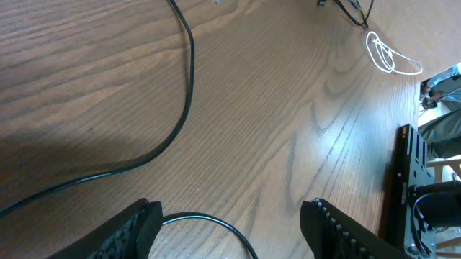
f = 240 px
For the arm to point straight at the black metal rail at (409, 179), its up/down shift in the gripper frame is 17.0 centimetres down.
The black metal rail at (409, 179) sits 41.4 centimetres from the gripper's fingertips.
